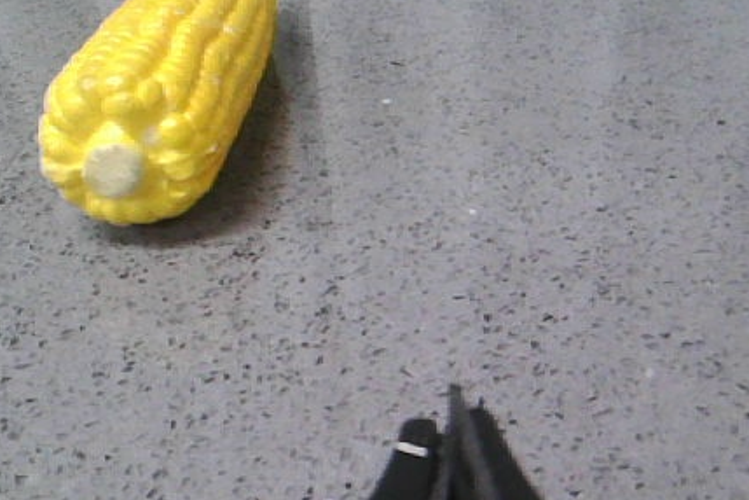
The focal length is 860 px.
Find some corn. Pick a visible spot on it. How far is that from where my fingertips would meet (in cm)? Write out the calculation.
Where the fingertips would meet: pixel (458, 481), depth: about 11.7 cm
Corn: pixel (161, 81), depth: about 22.3 cm
Forward = object depth - fingertip depth = 22.3 - 11.7 = 10.6 cm
Right of the fingertips: about -7.4 cm
Down from the fingertips: about -7.4 cm
Distance = sqrt(forward^2 + right^2 + down^2) = sqrt(10.6^2 + (-7.4)^2 + (-7.4)^2) = 14.9 cm
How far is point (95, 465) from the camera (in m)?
0.177
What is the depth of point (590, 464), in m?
0.175
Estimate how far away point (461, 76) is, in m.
0.330
